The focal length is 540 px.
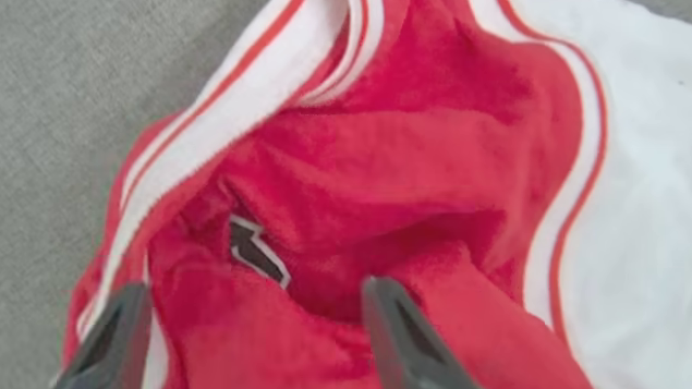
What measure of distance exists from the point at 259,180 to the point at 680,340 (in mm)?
156

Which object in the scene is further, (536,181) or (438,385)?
(536,181)

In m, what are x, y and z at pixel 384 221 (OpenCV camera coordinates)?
(0.011, 0.008, 0.159)

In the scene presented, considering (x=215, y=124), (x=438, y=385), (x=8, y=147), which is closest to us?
(x=438, y=385)

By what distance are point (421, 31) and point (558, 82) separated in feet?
0.146

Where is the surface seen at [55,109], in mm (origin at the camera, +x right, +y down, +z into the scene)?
(-103, -31, 179)

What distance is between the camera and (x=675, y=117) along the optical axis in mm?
204

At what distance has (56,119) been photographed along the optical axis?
0.178 m

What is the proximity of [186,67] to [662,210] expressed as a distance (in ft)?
0.563

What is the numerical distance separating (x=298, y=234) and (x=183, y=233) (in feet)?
0.116

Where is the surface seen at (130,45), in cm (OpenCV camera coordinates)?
(-7.7, -5.4, 18.5)

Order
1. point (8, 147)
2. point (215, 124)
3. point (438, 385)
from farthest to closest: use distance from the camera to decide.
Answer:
1. point (8, 147)
2. point (215, 124)
3. point (438, 385)

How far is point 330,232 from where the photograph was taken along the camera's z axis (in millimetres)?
161

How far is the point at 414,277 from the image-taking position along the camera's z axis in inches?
6.29

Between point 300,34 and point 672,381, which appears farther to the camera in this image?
point 672,381

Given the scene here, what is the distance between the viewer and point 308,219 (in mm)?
159

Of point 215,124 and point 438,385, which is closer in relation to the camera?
point 438,385

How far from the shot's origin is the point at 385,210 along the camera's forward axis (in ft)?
0.513

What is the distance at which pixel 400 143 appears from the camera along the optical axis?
0.160m

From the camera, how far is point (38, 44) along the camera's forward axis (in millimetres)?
182

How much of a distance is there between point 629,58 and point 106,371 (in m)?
0.199

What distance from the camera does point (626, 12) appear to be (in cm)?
20.4

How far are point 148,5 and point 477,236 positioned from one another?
5.45 inches
